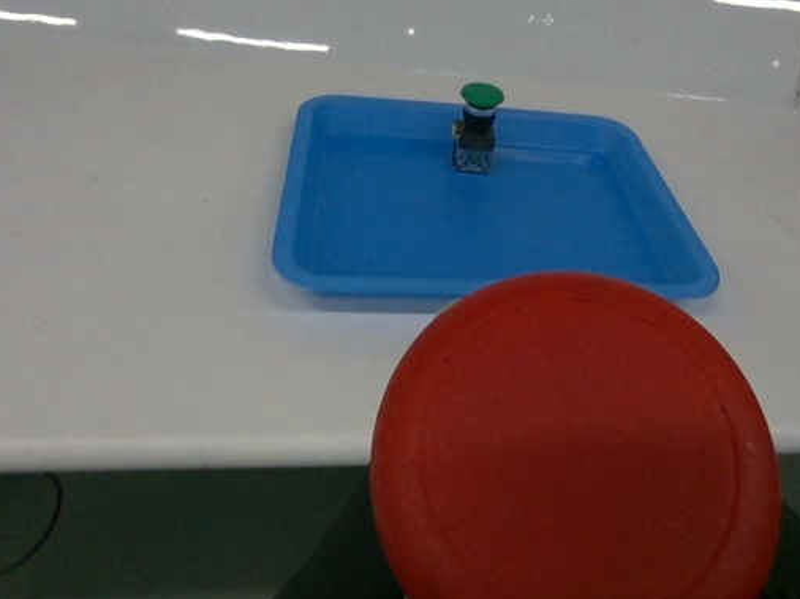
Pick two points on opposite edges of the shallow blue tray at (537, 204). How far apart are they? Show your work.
Actual size: about 32.2 cm
Opposite edges: (283, 192), (680, 211)
Apparent size = sqrt((680 - 283)^2 + (211 - 192)^2) = 397 px
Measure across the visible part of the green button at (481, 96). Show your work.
Actual size: about 3.5 cm
Opposite edges: (462, 96), (503, 96)
Apparent size = 503 - 462 = 41 px
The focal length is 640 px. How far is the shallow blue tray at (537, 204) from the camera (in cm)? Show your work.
Distance = focal length * actual size / apparent size = 640 * 32.2 / 397 = 51.9 cm
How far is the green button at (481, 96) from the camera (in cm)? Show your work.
Distance = focal length * actual size / apparent size = 640 * 3.5 / 41 = 54.6 cm
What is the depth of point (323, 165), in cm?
55.4
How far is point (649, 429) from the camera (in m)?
0.064
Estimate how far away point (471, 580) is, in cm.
6.3
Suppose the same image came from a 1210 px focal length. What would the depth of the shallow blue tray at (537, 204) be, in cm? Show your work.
Distance = focal length * actual size / apparent size = 1210 * 32.2 / 397 = 98.1 cm
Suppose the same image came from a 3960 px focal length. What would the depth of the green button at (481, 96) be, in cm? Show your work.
Distance = focal length * actual size / apparent size = 3960 * 3.5 / 41 = 338.0 cm
